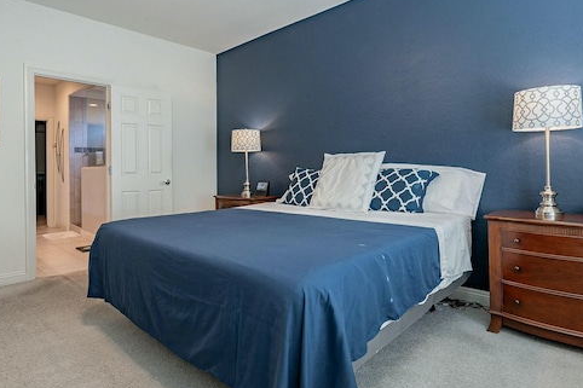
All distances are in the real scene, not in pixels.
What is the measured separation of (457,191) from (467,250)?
47 cm

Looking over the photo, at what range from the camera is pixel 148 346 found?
82.6 inches

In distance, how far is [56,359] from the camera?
76.2 inches

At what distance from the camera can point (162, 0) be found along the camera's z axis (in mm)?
3295

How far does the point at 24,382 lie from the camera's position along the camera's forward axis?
5.65 feet

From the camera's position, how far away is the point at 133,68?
161 inches

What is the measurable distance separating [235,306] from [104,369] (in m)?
1.01

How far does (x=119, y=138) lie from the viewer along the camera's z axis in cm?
394

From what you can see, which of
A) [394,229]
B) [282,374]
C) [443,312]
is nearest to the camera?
[282,374]

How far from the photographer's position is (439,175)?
2.87 metres

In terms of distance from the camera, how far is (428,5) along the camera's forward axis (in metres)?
2.98

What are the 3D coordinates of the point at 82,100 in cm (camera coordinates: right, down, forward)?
(-365, -163, 595)

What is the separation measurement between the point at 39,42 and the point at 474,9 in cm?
398

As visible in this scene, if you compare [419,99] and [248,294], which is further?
[419,99]

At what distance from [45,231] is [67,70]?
11.9ft

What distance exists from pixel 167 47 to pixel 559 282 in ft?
14.9

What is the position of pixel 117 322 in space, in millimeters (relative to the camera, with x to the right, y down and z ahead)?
(-1188, 870, 2413)

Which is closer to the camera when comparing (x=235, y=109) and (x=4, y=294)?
(x=4, y=294)

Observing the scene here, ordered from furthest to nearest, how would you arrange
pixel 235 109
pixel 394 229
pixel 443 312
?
pixel 235 109, pixel 443 312, pixel 394 229

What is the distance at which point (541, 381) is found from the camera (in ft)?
5.98

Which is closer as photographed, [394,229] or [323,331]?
[323,331]

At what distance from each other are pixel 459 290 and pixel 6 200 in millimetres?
4081

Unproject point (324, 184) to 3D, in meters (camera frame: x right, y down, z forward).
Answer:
(0.29, -0.09, 3.19)
